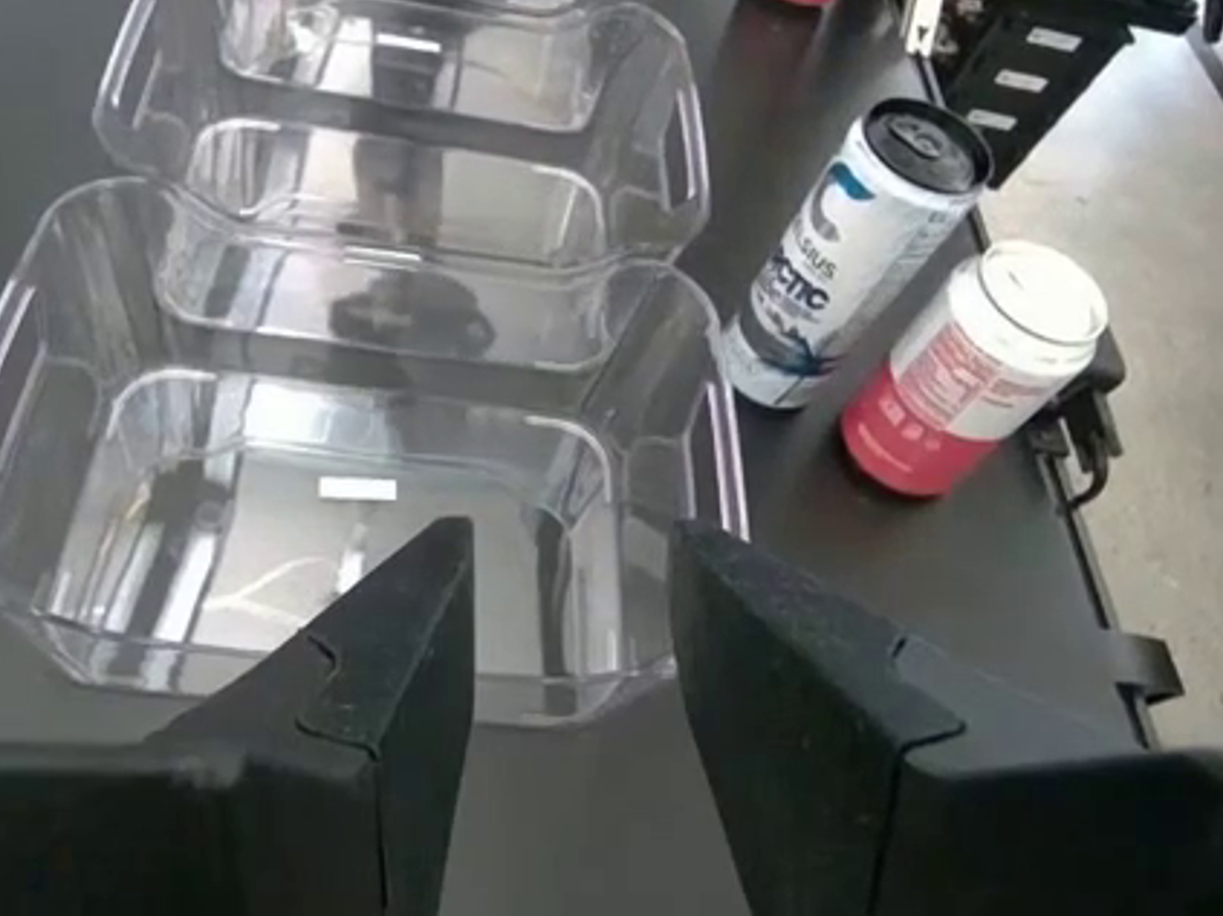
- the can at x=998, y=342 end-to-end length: 128 mm.
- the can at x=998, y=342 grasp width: 59 mm.
